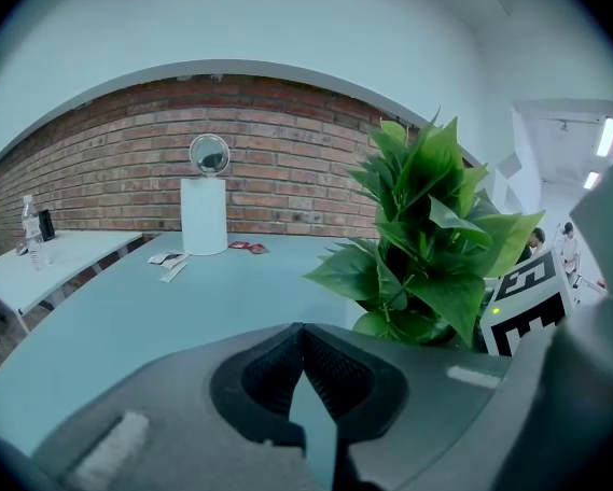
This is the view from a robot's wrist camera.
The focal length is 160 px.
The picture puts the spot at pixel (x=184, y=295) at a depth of 0.25 m.
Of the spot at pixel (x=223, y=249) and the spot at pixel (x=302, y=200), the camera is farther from the spot at pixel (x=302, y=200).
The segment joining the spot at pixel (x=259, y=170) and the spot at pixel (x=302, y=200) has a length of 0.22 m.
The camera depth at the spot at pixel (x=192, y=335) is 0.18 m.
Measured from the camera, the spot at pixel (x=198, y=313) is 0.22 m away.
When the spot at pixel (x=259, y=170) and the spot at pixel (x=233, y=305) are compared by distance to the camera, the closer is the spot at pixel (x=233, y=305).
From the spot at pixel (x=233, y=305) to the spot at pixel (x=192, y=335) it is 0.09 m.
